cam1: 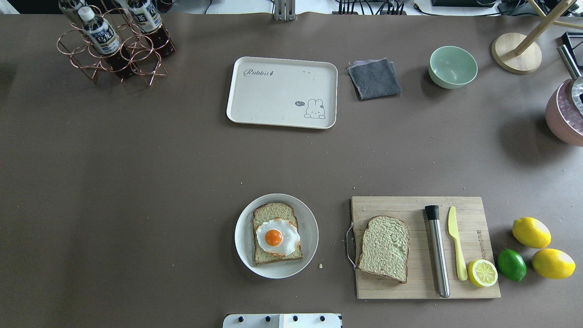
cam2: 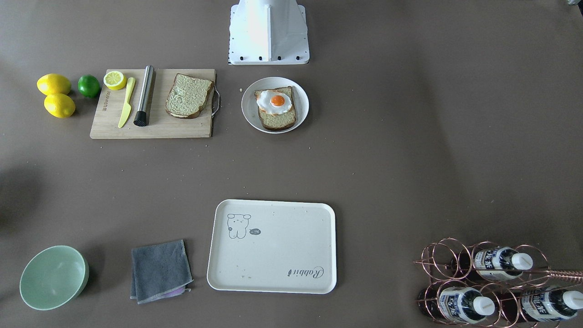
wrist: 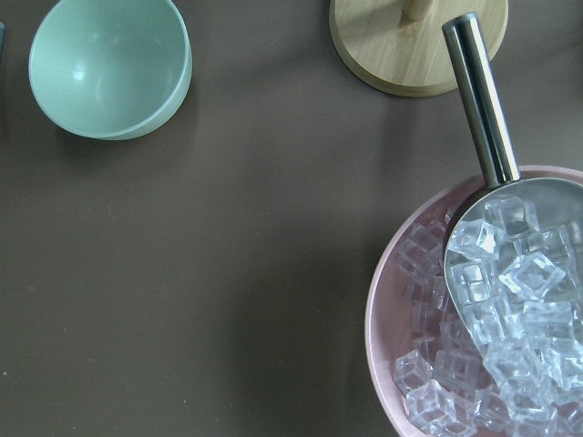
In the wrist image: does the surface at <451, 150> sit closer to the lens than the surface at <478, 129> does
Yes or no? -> No.
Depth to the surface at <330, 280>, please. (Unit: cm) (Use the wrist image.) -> About 35.3 cm.
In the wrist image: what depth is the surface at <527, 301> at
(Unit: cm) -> About 24.9 cm.
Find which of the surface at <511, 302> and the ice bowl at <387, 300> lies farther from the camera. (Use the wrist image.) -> The ice bowl at <387, 300>.
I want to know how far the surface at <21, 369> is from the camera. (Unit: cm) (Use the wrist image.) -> About 37.3 cm.
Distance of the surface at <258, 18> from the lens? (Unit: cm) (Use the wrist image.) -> About 38.6 cm.
